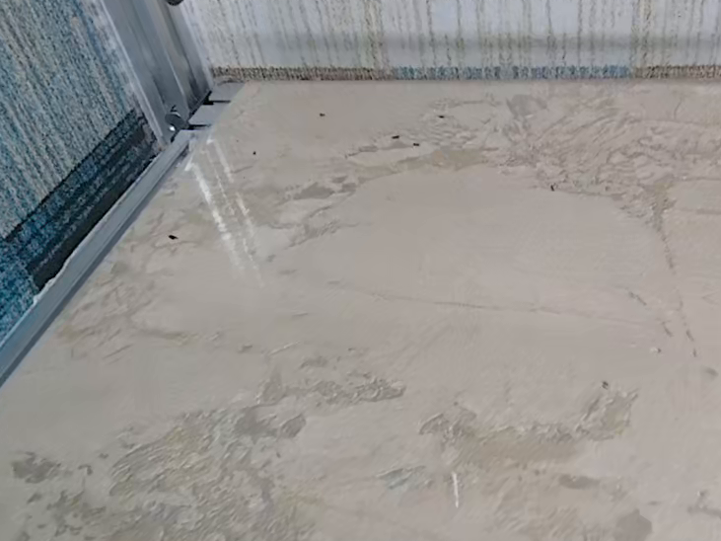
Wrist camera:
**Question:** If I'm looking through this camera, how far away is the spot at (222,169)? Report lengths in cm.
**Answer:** Maybe 38.3 centimetres.

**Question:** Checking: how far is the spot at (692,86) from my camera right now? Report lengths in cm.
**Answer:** It's about 35.3 centimetres away.

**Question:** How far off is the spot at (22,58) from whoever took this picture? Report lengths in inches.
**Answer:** The depth is 16.1 inches.

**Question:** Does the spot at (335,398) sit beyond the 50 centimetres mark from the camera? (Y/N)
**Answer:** N

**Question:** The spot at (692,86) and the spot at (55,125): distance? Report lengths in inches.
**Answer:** I'd say 14.3 inches.

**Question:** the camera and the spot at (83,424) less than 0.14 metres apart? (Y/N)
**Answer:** N

